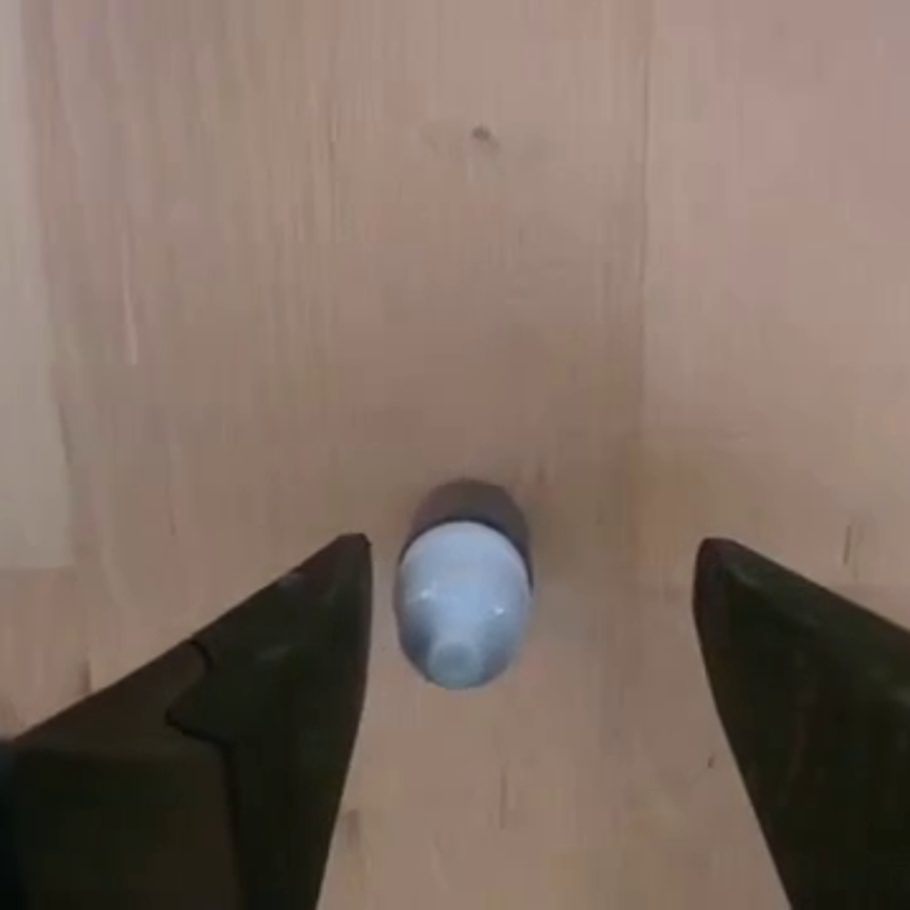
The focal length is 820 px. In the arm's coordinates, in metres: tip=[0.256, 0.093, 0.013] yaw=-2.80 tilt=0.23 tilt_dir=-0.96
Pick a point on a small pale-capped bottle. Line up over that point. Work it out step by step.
Small pale-capped bottle: at (463, 587)
Spot straight below the gripper: (543, 595)
Offset right in the image ≈ -0.010 m
Offset up in the image ≈ 0.006 m
Image right, in the arm's axes = (cos(yaw), sin(yaw)) = (cos(-2.80), sin(-2.80)) = (-0.942, -0.335)
Image up, in the arm's axes = (-sin(yaw), cos(yaw)) = (0.335, -0.942)
Move = offset right × image right + offset up × image up = -0.010 × (-0.942, -0.335) + 0.006 × (0.335, -0.942) = (0.011, -0.002) m
Target = tip + move = (0.256, 0.093) + (0.011, -0.002) = (0.267, 0.091) m
Length of the move = √(0.011² + (-0.002)²) = 0.011 m
Lined up before the move (within 0.02 m)? 0.011 < 0.02, so yes
